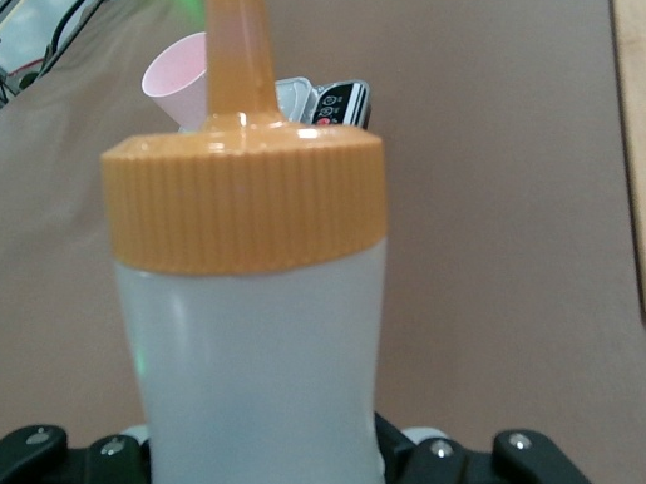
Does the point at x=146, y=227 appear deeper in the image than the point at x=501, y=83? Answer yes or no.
no
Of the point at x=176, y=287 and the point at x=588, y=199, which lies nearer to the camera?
the point at x=176, y=287
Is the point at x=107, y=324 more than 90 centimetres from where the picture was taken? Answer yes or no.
no
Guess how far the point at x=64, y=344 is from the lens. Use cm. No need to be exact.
45 centimetres
